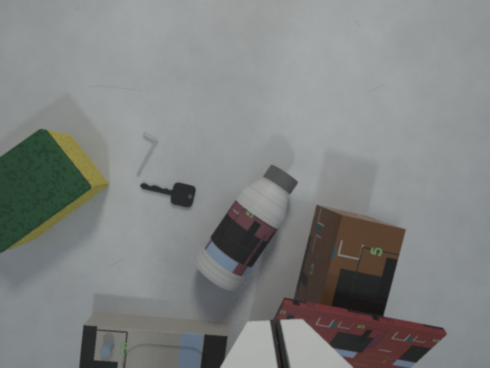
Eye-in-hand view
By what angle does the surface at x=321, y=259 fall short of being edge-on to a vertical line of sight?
About 0 degrees.
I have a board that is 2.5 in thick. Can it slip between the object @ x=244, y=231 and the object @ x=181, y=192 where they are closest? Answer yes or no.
No.
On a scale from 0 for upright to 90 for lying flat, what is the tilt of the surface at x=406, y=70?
About 90 degrees.
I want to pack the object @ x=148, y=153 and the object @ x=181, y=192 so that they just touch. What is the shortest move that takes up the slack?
About 0.3 in.
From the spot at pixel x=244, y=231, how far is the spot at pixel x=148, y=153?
About 4.7 in.
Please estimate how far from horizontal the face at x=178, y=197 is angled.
About 0 degrees.
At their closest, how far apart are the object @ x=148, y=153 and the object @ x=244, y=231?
About 3.6 in.
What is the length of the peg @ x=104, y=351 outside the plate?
About 0.3 in.
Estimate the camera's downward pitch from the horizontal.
About 84 degrees.
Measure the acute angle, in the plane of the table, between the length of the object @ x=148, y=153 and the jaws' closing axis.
About 59 degrees.
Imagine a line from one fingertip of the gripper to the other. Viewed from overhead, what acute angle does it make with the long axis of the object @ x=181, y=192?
About 16 degrees.
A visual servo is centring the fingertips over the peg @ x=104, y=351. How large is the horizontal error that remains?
About 6.3 in.
